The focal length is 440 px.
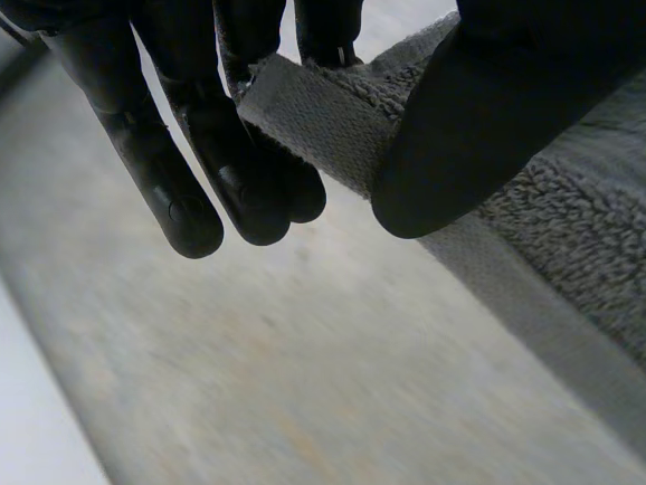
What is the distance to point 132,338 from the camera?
667mm

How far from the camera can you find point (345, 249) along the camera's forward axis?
60.2 centimetres

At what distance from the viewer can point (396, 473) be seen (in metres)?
0.463

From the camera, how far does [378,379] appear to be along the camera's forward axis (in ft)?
1.682

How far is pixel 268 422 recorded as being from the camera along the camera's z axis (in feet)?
1.755

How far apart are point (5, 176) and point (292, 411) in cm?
89.9

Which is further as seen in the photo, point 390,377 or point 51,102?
point 51,102

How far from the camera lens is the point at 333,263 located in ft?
1.970

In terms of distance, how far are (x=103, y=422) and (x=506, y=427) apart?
0.539 metres

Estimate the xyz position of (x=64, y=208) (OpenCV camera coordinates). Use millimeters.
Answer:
(-514, -68, 856)

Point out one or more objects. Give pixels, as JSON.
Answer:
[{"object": "woven hem band", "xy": [324, 117]}]

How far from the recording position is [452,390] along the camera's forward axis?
480 mm

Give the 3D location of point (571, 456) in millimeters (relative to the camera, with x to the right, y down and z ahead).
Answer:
(238, 206, 419)

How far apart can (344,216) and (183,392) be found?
0.332 meters

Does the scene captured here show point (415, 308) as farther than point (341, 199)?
No

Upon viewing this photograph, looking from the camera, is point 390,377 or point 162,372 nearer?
point 390,377

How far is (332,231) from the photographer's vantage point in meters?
0.622

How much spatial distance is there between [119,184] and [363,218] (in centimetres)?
50.1
